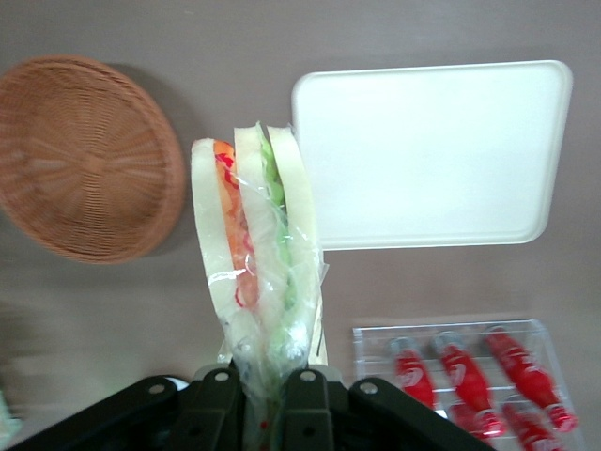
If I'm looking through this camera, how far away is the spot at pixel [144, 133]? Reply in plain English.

It's about 20.9 in away.

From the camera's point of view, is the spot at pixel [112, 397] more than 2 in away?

yes

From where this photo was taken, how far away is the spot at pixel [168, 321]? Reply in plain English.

I'd say 25.8 in.

